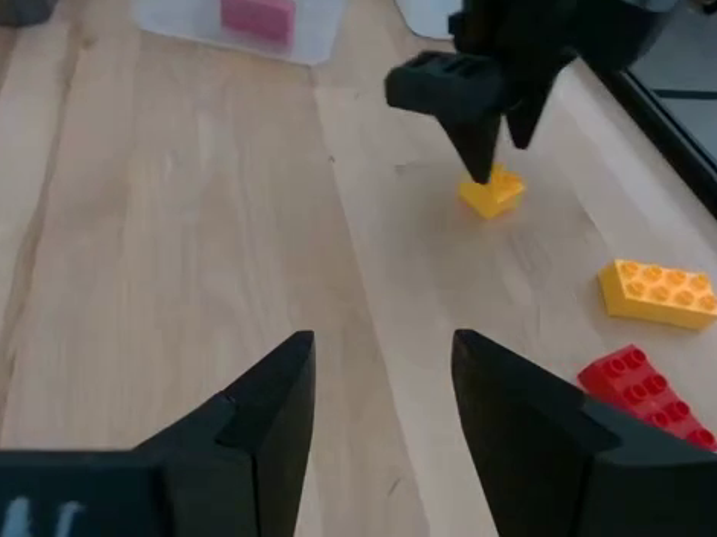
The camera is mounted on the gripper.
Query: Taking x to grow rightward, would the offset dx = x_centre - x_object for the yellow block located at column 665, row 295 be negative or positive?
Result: negative
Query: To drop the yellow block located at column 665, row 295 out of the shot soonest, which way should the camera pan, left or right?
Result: left
